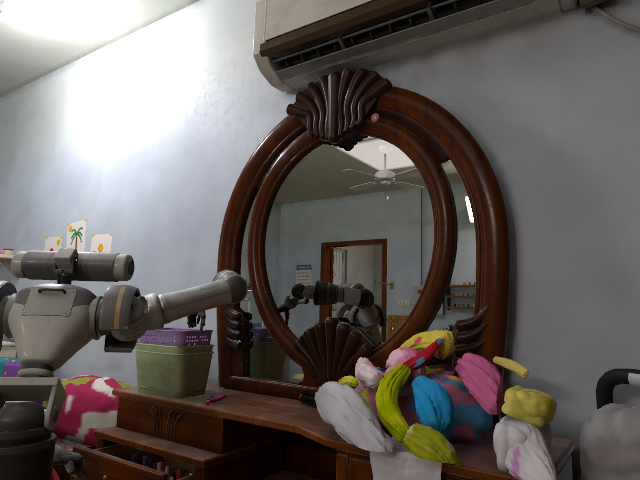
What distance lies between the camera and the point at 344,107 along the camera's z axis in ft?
6.333

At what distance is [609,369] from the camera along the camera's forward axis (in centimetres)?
140.1

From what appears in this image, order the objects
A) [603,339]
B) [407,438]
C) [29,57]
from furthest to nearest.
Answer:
1. [29,57]
2. [603,339]
3. [407,438]

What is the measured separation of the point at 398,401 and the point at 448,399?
0.644 feet

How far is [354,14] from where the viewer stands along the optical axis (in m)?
1.812

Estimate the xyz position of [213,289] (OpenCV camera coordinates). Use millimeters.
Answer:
(-335, 156, 1553)

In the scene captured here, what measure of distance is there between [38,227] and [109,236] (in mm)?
867

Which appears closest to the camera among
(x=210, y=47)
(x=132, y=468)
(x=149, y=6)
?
(x=132, y=468)

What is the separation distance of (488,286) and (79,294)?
121.5 cm

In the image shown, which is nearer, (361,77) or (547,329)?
(547,329)

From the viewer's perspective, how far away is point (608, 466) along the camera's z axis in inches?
44.22

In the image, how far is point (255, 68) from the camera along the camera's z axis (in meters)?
2.389

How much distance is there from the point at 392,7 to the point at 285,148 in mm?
711

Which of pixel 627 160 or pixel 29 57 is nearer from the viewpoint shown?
pixel 627 160

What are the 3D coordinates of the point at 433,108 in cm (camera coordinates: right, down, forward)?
(39.9, -46.2, 173.5)

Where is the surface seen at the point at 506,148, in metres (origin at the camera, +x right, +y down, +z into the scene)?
(0.623, -0.305, 1.650)

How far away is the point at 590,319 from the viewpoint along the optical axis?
144.4 cm

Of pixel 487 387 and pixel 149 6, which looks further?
pixel 149 6

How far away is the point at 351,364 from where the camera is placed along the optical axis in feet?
5.816

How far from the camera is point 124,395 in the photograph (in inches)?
78.60

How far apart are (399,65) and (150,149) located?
1.538 meters

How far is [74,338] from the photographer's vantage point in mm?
1345

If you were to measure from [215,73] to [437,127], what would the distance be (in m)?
1.347
